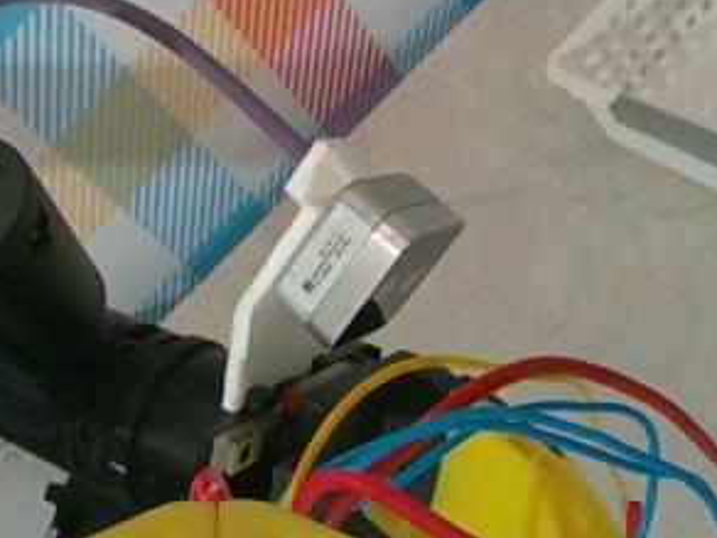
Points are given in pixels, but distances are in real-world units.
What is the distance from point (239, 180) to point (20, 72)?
224 millimetres

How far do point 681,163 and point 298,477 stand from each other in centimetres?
41.5

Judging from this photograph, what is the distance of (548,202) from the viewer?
663 mm

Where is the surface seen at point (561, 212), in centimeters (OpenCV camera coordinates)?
(12.9, -3.8, 65.3)

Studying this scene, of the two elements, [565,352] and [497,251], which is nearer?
[565,352]

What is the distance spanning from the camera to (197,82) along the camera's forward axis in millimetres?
783

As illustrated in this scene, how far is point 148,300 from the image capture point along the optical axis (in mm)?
860

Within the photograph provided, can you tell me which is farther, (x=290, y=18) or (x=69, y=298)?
(x=290, y=18)

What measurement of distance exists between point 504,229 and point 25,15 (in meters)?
0.379

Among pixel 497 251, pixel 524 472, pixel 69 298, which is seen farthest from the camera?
pixel 497 251

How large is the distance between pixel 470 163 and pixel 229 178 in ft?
0.749

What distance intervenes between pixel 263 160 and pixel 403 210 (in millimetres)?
611

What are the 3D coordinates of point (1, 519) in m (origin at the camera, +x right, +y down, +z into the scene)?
(-0.189, 0.133, 0.499)

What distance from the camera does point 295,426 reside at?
27.1 cm

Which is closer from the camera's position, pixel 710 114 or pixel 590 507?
pixel 590 507

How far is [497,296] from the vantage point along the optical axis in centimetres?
64.3

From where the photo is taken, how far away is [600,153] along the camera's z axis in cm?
66.2

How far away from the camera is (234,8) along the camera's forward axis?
77.1 cm

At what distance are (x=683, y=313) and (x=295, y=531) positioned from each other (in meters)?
0.516

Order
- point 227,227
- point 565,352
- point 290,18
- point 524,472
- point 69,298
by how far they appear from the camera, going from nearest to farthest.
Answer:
point 69,298
point 524,472
point 565,352
point 290,18
point 227,227

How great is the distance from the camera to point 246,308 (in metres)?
0.266

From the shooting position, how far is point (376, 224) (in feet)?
0.817

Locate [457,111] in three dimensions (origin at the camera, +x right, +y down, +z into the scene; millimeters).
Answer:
(75, -122, 760)
